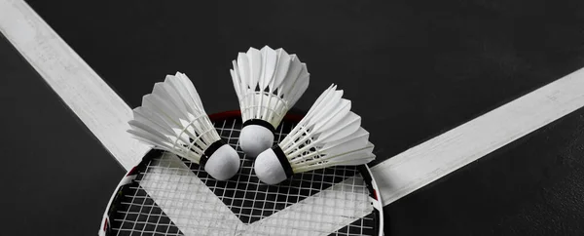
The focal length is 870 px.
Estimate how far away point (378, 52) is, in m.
0.764
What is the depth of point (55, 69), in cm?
75.2
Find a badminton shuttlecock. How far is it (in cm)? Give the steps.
Position in the image: (318, 141)
Endpoints: (256, 175), (360, 118)
Apparent span = sqrt((360 - 256)^2 + (175 - 118)^2) = 119 px
Real span: about 8.4 cm
Depth = focal length * real span / apparent span = 870 * 8.4 / 119 = 61.4 cm
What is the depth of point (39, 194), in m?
0.658
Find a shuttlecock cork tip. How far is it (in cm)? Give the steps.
Position in the image: (273, 166)
Endpoints: (259, 154), (286, 178)
Apparent span = sqrt((286 - 259)^2 + (178 - 154)^2) = 36 px
Real span: about 2.6 cm
Depth = focal length * real span / apparent span = 870 * 2.6 / 36 = 62.8 cm
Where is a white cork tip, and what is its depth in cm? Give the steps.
Position in the image: (223, 163)
Endpoints: (211, 176), (235, 150)
Apparent span = sqrt((235 - 211)^2 + (176 - 150)^2) = 35 px
Real span: about 2.5 cm
Depth = focal length * real span / apparent span = 870 * 2.5 / 35 = 62.1 cm
